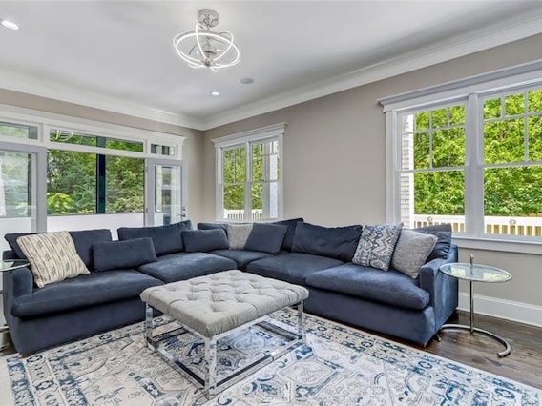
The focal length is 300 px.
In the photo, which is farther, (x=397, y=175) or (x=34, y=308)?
(x=397, y=175)

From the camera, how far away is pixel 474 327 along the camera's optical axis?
2.73 meters

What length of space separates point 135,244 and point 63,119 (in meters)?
2.54

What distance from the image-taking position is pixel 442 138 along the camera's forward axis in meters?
3.45

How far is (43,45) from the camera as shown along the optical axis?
3297 millimetres

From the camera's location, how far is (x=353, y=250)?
3.45 m

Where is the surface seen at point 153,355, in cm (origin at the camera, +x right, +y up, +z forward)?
(-90, -116, 229)

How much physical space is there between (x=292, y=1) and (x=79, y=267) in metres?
3.18

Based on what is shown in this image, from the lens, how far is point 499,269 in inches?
107

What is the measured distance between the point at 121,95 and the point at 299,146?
117 inches

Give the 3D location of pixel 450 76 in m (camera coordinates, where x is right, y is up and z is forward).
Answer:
(1.98, 1.39, 3.25)

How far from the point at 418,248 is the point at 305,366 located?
5.01ft

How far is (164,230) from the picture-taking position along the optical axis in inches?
162

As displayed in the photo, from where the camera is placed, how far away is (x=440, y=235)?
9.64 ft

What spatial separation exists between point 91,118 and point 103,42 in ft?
6.54

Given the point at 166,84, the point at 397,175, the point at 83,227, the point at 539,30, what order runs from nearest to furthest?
1. the point at 539,30
2. the point at 397,175
3. the point at 166,84
4. the point at 83,227

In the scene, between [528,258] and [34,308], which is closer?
[34,308]

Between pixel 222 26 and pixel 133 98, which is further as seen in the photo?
pixel 133 98

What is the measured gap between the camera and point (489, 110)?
311 centimetres

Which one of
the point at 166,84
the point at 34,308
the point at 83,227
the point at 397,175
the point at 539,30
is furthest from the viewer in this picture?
the point at 83,227

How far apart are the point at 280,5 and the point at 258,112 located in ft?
8.99

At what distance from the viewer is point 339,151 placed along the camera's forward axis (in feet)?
13.8

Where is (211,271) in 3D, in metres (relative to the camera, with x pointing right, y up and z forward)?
(-0.70, -0.80, 3.53)
